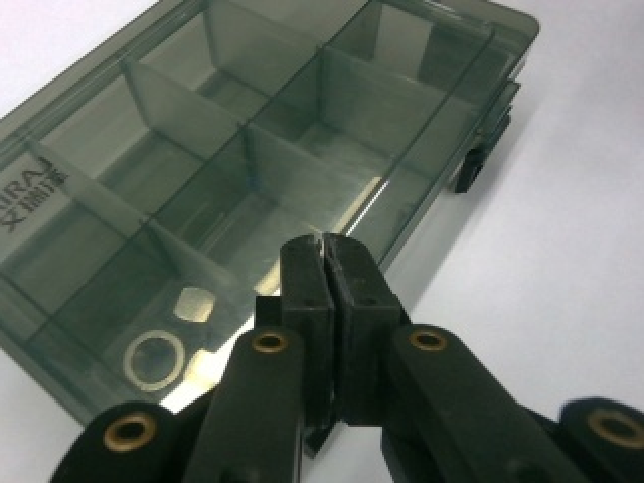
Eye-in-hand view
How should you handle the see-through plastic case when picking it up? Grip its sides gently, keeping it level.
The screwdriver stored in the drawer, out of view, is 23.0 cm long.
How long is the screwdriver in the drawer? 23.0 cm long
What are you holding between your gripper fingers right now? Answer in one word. Nothing
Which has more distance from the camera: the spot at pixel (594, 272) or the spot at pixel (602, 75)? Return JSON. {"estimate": "spot at pixel (602, 75)"}
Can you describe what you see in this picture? A transparent grey plastic box with divided compartments sits on a white surface, with my closed black gripper in front of it.
